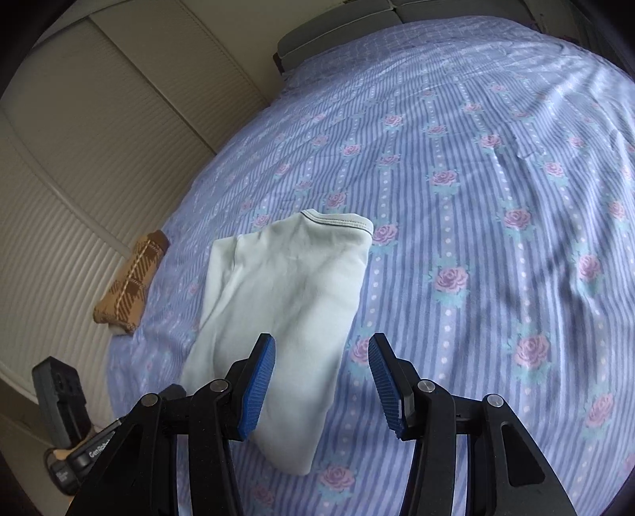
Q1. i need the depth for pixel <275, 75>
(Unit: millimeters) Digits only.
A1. 1707

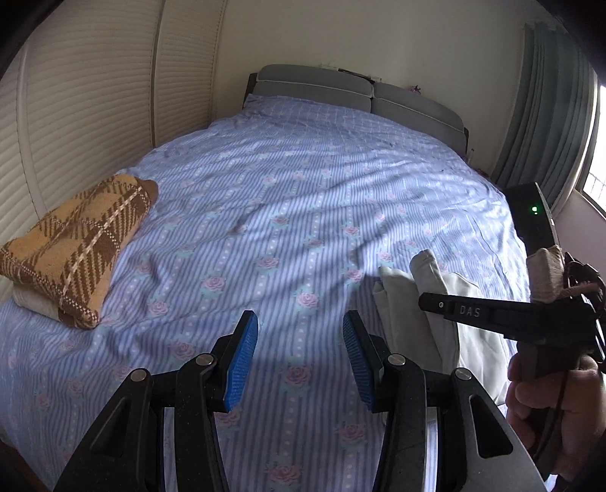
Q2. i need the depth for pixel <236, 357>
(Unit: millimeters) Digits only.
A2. 80

